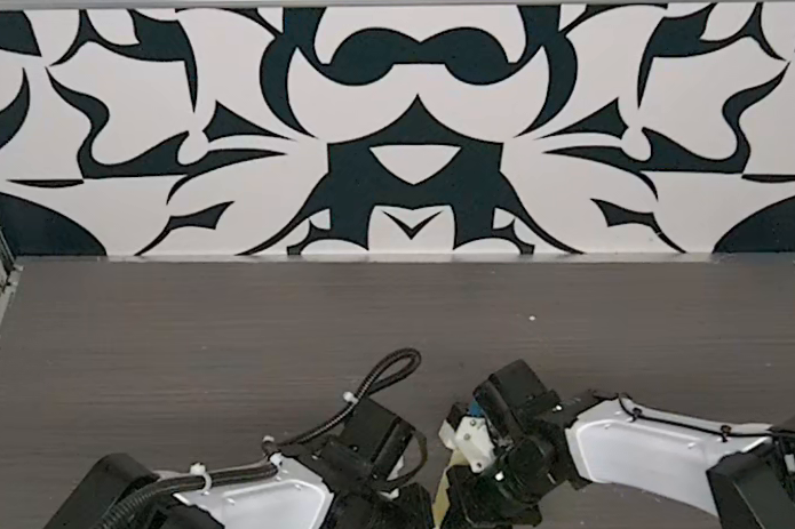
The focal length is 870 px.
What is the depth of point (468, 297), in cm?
127.4
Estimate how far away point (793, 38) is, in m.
1.033
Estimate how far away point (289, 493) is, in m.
0.654
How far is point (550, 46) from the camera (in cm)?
104.3
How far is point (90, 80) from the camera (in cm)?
106.2
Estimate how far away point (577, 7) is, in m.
1.009
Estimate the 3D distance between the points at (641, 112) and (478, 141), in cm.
21.0
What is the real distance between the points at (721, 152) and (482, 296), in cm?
37.5
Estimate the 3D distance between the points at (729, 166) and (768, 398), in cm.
31.6
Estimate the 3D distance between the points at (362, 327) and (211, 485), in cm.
72.7
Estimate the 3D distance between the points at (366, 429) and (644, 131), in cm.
62.1
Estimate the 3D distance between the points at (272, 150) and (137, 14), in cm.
23.8
